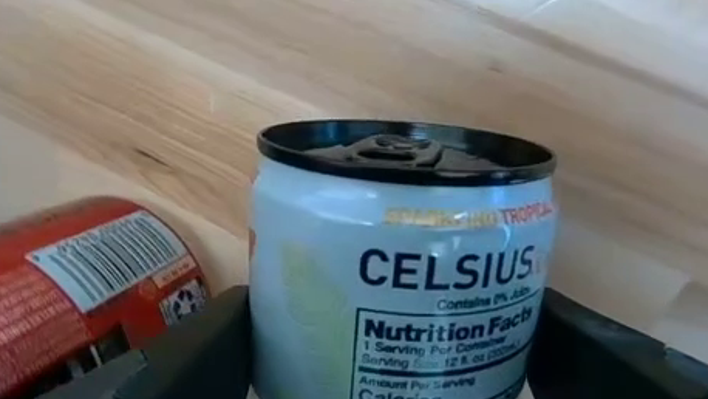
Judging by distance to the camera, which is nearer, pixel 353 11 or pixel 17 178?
pixel 353 11

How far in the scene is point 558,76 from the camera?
0.098m

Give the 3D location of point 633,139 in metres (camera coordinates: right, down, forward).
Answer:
(0.053, -0.011, 0.097)

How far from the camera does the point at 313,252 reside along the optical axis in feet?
0.250

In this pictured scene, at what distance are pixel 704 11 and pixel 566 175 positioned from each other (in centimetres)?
3.5

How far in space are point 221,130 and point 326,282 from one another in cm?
5.6

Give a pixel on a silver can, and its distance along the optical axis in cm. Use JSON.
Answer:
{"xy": [399, 327], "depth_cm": 7.5}

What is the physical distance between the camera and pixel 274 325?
84mm

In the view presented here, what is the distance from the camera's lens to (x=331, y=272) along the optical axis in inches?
2.97

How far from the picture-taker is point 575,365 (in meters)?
0.081

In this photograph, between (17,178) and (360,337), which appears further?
(17,178)

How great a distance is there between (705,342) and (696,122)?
45 mm

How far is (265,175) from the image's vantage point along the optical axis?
83 millimetres

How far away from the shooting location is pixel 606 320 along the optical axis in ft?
0.283

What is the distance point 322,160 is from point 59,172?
0.091 m

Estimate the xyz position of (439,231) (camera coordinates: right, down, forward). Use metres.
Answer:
(0.012, 0.005, 0.072)

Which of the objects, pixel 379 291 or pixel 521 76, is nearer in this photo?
pixel 379 291

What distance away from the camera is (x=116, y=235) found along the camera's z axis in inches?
4.65
